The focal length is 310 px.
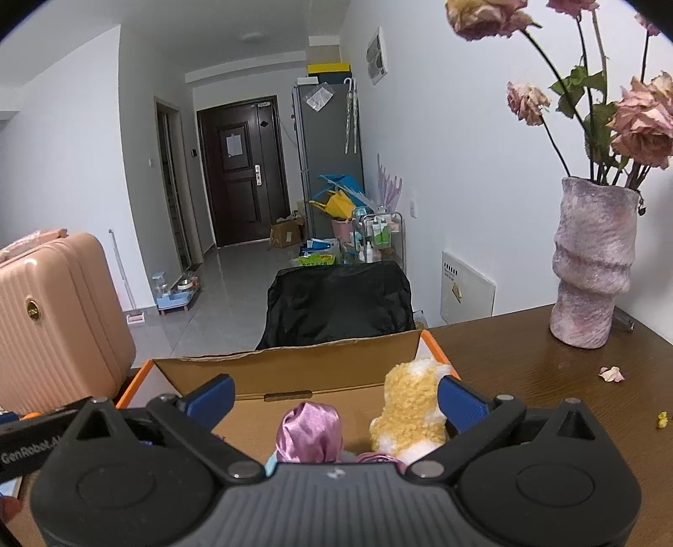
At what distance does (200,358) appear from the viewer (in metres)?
0.334

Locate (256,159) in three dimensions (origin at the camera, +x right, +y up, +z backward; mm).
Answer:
(-1174, 2094, -4102)

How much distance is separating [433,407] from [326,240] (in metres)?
2.667

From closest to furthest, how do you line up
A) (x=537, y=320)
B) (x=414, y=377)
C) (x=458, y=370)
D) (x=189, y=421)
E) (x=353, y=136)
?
1. (x=189, y=421)
2. (x=414, y=377)
3. (x=458, y=370)
4. (x=537, y=320)
5. (x=353, y=136)

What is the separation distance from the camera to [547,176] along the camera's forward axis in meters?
0.618

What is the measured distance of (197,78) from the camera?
3162 millimetres

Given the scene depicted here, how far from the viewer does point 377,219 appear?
1.757 meters

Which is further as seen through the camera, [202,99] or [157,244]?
[202,99]

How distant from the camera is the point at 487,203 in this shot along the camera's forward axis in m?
0.940

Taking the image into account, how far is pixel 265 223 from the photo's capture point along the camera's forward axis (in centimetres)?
452.7

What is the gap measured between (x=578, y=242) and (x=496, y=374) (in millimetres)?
211

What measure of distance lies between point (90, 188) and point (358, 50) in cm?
253.1

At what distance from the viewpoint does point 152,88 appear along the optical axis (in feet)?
7.310

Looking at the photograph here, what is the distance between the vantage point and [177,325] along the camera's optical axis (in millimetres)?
2341

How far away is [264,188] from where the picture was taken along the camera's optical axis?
4297 millimetres

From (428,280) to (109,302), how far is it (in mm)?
1481

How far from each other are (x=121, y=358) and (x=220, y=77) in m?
4.677

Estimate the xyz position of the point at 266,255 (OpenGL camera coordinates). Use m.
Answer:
(-0.884, 0.609, -3.843)

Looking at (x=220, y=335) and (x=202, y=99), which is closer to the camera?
(x=220, y=335)

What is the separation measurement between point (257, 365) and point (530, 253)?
797 mm

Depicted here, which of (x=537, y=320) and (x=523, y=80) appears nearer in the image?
(x=537, y=320)

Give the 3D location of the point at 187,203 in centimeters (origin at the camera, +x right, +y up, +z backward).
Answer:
(-184.8, 123.6, -341.4)

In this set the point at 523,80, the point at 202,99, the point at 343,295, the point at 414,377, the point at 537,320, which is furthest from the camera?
the point at 202,99
